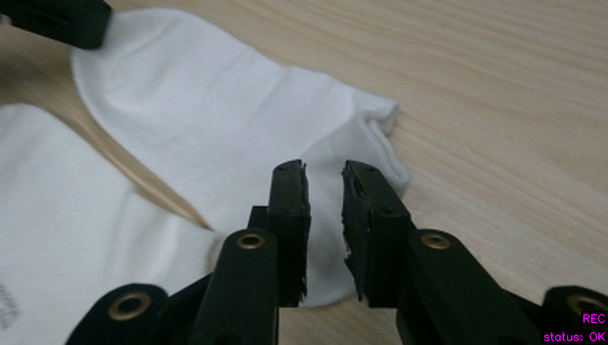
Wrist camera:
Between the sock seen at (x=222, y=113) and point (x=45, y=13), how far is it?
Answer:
Around 9.7 cm.
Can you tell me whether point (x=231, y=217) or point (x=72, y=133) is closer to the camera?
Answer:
Point (x=231, y=217) is nearer.
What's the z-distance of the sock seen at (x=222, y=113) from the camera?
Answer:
Depth: 15.6 cm.
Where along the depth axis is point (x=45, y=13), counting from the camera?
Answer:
It's about 15.4 cm away.
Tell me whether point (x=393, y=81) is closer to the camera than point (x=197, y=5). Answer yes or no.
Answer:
yes
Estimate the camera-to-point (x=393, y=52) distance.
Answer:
Point (x=393, y=52) sits about 16.5 cm away.
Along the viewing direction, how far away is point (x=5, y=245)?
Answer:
13.6 cm or so.
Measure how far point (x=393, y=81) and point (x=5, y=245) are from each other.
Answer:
18.1 cm or so.
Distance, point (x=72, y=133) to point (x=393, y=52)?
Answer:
16.2 cm or so.
